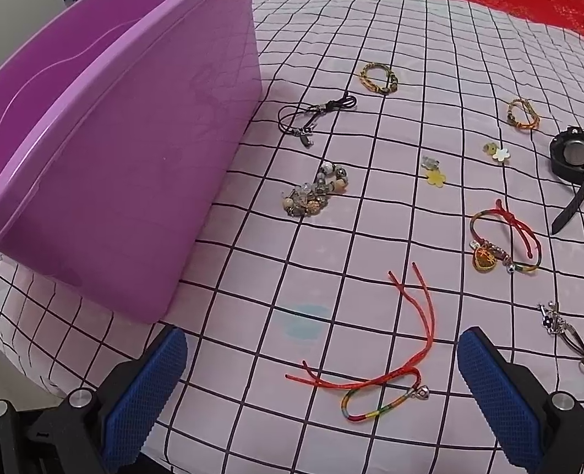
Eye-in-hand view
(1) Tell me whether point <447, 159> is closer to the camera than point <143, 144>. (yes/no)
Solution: no
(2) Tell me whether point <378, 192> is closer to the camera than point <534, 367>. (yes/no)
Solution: no
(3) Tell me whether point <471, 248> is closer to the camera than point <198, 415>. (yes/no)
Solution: no
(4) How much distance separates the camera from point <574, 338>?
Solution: roughly 19.8cm
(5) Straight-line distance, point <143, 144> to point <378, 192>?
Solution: roughly 20.3cm
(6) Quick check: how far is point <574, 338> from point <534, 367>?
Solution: roughly 5.2cm
